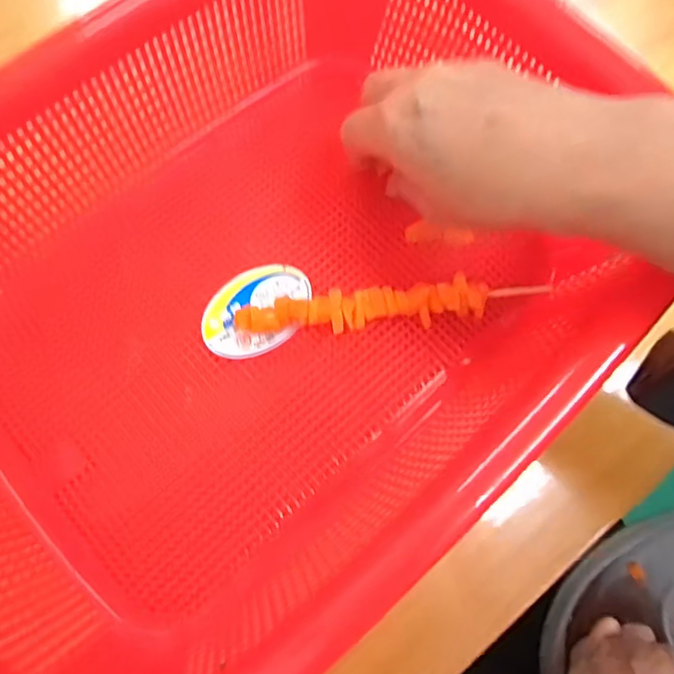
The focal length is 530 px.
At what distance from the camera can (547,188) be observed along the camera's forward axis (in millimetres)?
182

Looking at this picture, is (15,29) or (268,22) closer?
(268,22)

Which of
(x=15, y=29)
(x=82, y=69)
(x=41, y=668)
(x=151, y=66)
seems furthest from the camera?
(x=15, y=29)

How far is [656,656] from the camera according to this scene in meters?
0.41

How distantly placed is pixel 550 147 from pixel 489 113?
0.03 metres

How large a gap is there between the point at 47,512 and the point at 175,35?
227 millimetres

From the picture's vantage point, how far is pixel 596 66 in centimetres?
23.4

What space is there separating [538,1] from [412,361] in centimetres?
16.8

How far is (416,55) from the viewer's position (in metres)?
0.29

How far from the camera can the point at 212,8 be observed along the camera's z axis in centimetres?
24.3

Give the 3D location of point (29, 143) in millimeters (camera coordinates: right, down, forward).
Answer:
(-138, -87, 221)

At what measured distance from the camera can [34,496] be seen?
0.749 ft

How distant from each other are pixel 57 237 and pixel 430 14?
221 millimetres

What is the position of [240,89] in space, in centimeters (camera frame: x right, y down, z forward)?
(-5.6, -14.0, 29.1)

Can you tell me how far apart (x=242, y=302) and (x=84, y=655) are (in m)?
0.16

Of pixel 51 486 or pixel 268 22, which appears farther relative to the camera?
pixel 268 22

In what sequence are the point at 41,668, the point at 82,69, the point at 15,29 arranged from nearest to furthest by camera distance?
the point at 41,668, the point at 82,69, the point at 15,29

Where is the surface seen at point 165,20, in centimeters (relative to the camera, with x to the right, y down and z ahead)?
(-7.9, -14.3, 22.9)

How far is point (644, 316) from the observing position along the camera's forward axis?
201 mm

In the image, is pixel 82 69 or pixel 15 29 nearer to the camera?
pixel 82 69

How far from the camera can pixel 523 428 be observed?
0.637 feet

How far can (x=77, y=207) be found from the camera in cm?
26.4

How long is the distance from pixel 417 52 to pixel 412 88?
0.318 ft
